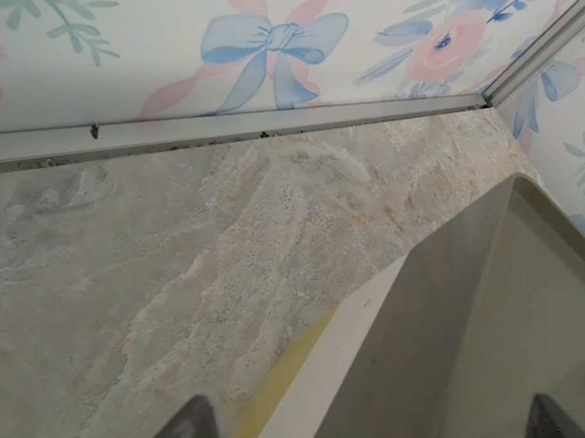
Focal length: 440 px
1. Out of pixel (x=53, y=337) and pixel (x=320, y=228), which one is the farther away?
pixel (x=320, y=228)
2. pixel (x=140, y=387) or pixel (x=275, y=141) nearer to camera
pixel (x=140, y=387)
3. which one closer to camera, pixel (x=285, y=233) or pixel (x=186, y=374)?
pixel (x=186, y=374)
